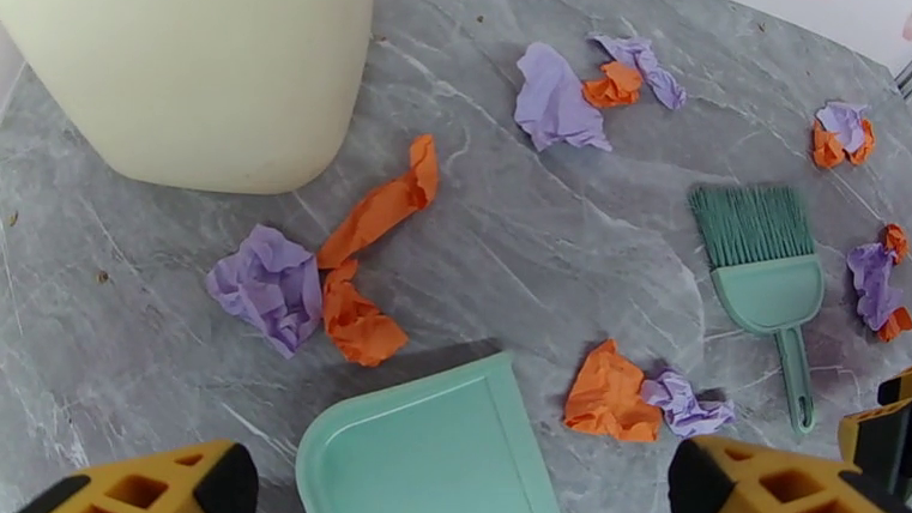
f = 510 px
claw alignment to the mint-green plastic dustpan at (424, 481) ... 2.4 cm left / 14.3 cm down
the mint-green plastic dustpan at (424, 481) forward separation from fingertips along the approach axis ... 9.0 cm
